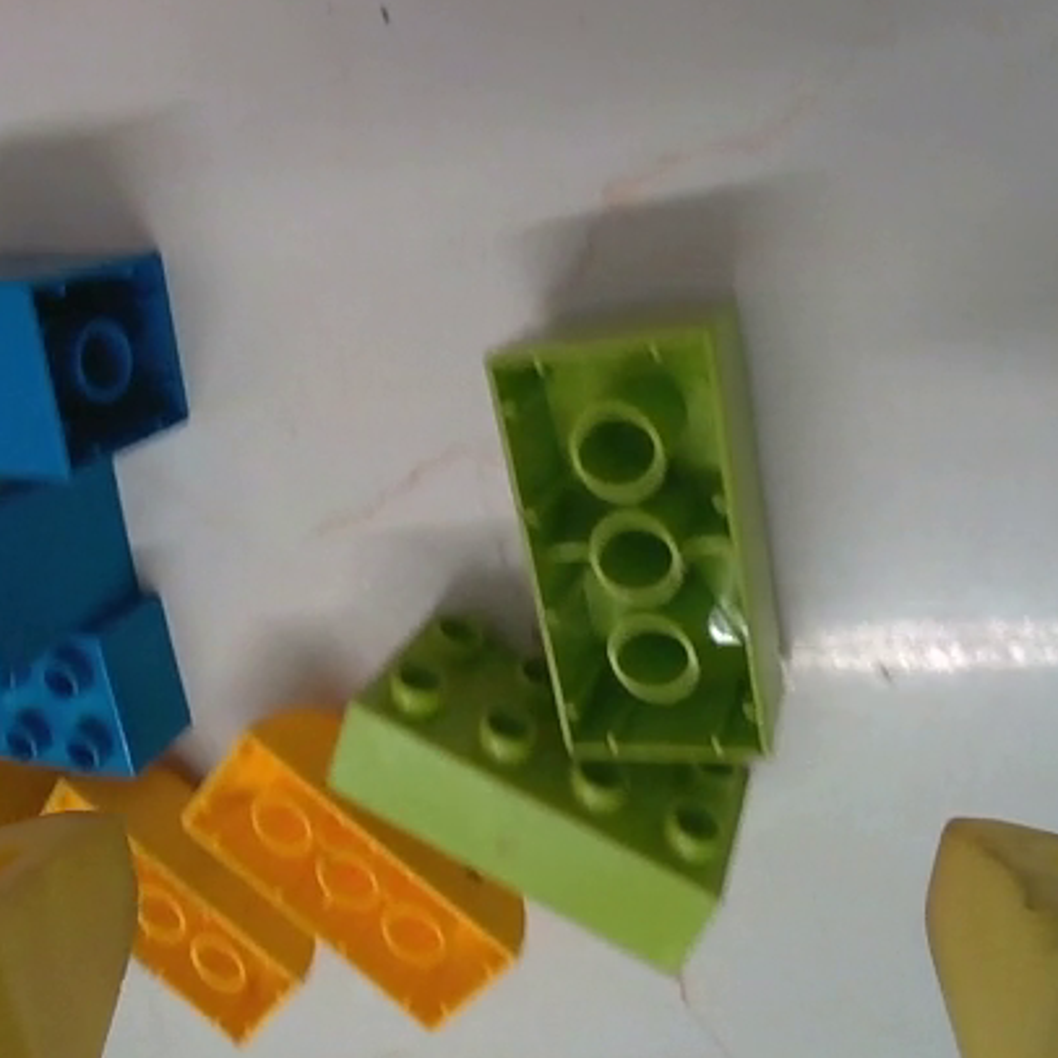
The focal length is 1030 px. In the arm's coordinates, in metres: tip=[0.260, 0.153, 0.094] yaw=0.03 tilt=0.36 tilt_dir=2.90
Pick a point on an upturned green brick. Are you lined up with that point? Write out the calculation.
Upturned green brick: pixel (642, 540)
Where the gripper would land: (675, 595)
Offset right in the picture ≈ -0.007 m
Offset up in the picture ≈ 0.005 m
Picture right, in the arm's axes = (cos(yaw), sin(yaw)) = (cos(0.03), sin(0.03)) = (1.000, 0.030)
Picture up, in the arm's axes = (-sin(yaw), cos(yaw)) = (-0.030, 1.000)
Move = offset right * picture right + offset up * picture up = -0.007 * (1.000, 0.030) + 0.005 * (-0.030, 1.000) = (-0.007, 0.005) m
Goal = tip + move = (0.260, 0.153) + (-0.007, 0.005) = (0.253, 0.158) m
Length of the move = sqrt((-0.007)^2 + 0.005^2) = 0.009 m
Lined up (within 0.02 m)? 0.009 < 0.02, so yes
